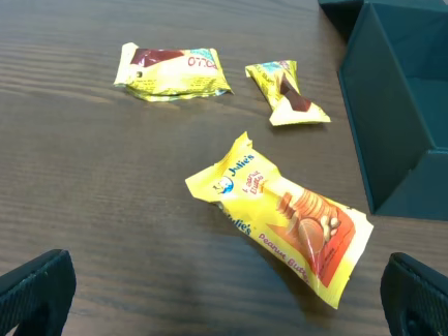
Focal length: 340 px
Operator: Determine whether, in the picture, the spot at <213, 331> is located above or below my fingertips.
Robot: below
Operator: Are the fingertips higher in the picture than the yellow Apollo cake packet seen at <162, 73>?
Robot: no
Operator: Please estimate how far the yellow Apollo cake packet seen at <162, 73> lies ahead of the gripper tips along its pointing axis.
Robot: 22.7 centimeters
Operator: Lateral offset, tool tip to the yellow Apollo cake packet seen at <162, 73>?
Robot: 5.6 centimeters left
